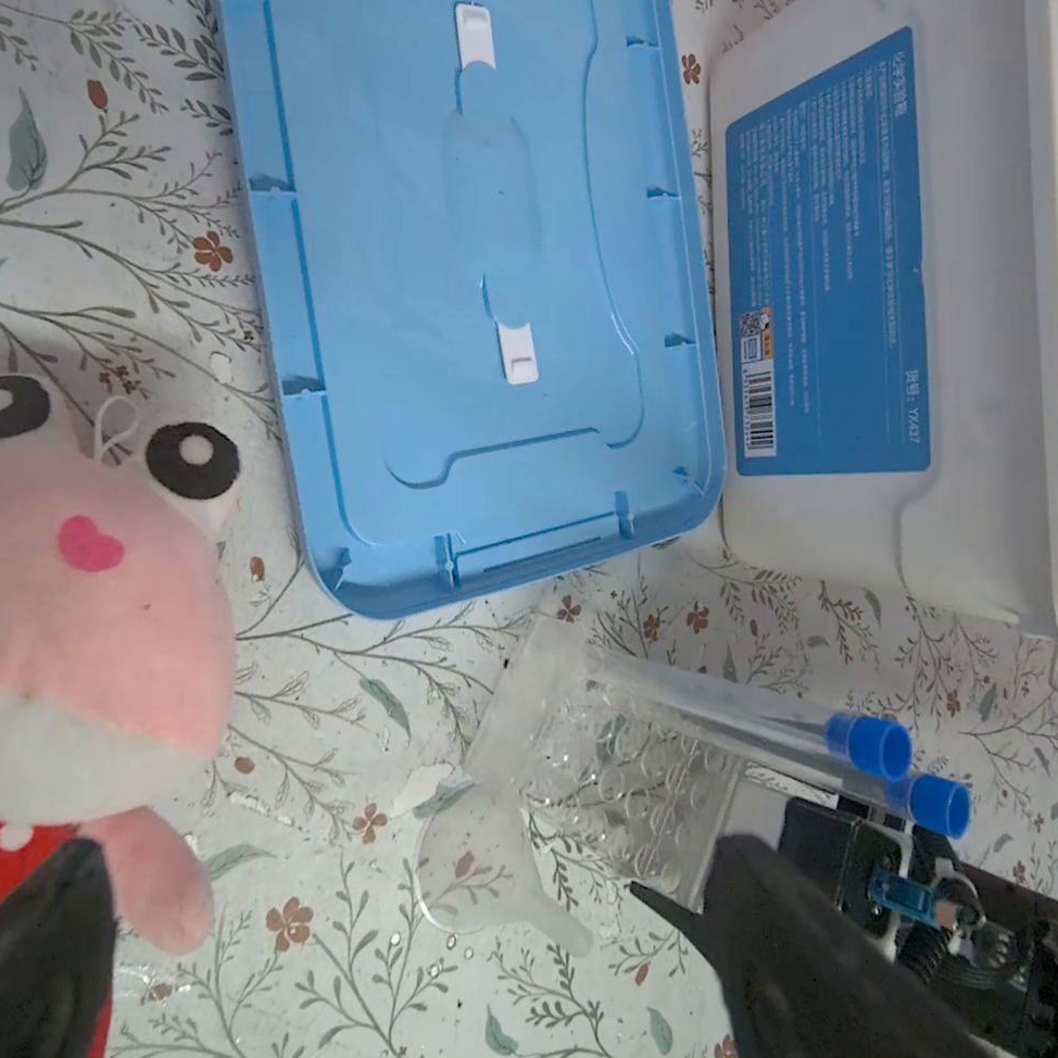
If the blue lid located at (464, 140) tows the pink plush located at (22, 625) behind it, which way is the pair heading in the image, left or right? right
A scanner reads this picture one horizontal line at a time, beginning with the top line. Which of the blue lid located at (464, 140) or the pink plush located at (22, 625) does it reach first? the blue lid
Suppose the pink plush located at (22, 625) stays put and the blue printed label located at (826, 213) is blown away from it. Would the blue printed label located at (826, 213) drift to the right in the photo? yes
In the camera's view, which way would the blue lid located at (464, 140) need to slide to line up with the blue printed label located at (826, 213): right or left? right
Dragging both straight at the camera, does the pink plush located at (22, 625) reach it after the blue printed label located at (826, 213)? no
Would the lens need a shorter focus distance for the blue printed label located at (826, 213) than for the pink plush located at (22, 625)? no
